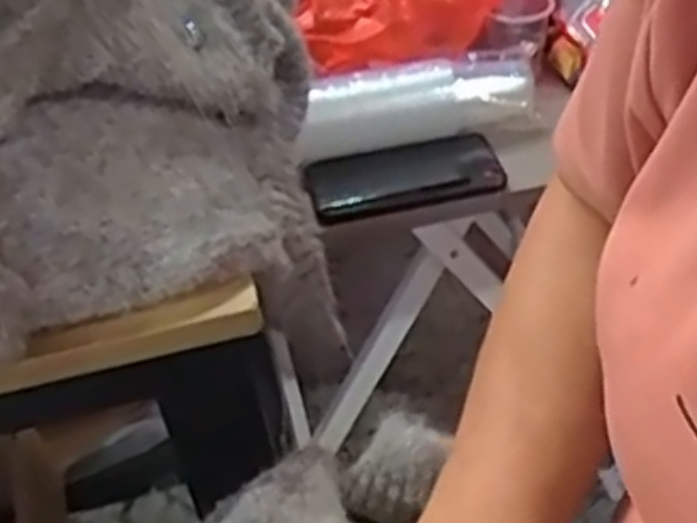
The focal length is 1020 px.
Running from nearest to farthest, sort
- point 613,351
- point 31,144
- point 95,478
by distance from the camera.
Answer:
1. point 613,351
2. point 31,144
3. point 95,478

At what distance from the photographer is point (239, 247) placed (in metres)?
0.494

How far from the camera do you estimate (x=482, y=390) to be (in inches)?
15.41

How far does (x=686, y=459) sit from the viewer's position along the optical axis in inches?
9.80

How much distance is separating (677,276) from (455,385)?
115.5 centimetres

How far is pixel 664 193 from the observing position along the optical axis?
27.9cm

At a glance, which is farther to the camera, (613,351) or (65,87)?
(65,87)

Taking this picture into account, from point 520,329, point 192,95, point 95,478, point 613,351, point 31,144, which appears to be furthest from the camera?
point 95,478

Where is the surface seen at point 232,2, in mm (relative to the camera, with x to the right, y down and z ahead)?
(-63, -142, 563)

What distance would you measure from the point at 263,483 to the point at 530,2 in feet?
1.978

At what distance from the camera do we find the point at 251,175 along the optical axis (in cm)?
54.9

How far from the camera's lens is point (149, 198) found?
492 millimetres

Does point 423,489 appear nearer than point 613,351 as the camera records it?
No

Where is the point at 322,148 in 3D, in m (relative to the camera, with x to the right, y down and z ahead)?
(-0.021, -0.095, 0.851)

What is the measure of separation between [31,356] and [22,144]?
0.308 feet

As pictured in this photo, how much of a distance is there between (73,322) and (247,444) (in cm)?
82.6

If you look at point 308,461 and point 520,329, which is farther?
point 308,461

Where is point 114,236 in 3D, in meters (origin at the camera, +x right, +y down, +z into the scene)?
(-0.105, -0.012, 0.475)

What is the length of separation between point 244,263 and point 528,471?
0.191m

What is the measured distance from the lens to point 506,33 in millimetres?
917

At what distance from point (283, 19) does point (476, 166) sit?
319mm

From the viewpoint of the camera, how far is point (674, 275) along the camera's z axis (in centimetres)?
26.1

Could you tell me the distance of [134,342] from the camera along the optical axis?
1.574 feet
